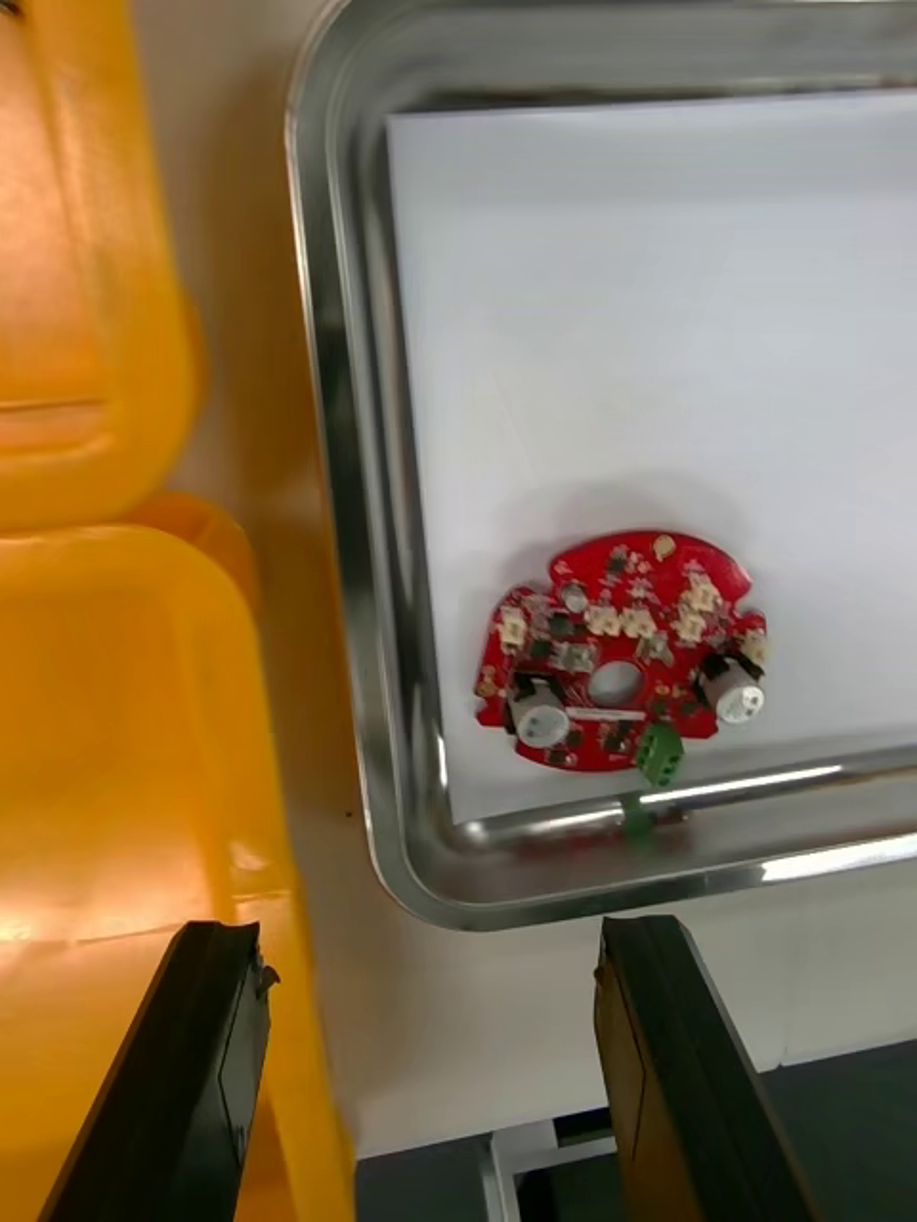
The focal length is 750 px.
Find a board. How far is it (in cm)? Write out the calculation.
Location: (623, 650)
Edge pixels: (487, 634), (763, 671)
Span in pixels = √((763 − 487)² + (671 − 634)²) = 278 px
True span ≈ 9.0 cm
Distance from the camera = focal length × true span / span in pixels = 750 × 9.0 / 278 = 24.3 cm
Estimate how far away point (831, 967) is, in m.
0.313
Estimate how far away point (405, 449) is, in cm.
21.2
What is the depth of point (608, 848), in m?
0.252
